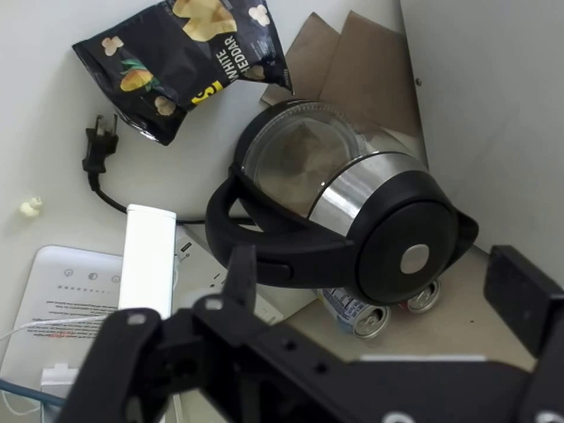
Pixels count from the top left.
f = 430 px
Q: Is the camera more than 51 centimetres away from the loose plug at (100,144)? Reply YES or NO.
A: NO.
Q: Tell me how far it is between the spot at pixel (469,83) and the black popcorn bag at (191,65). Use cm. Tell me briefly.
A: ~27.6 centimetres
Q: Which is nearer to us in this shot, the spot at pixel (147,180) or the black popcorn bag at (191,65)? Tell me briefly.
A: Should be the black popcorn bag at (191,65).
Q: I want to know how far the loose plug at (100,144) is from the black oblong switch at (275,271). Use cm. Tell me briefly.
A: 21.1 centimetres
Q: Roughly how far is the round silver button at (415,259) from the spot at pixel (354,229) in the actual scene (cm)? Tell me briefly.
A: About 5.7 centimetres, straight-line.
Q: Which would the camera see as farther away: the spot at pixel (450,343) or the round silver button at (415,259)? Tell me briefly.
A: The spot at pixel (450,343) is farther.
